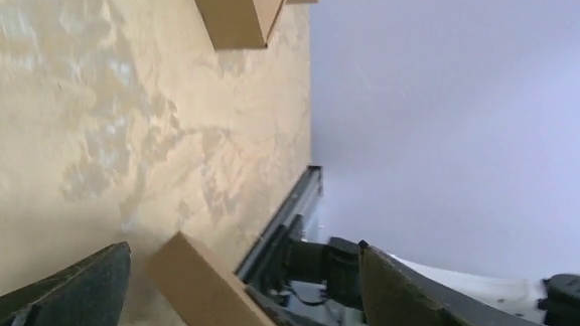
Q: Please say whether the paper box @ <207, 295> lies to the right of the robot's hand. Reply YES or NO.
A: NO.
Q: Range to the paper box @ <207, 295> in cm? Roughly is fine.
A: 19 centimeters.
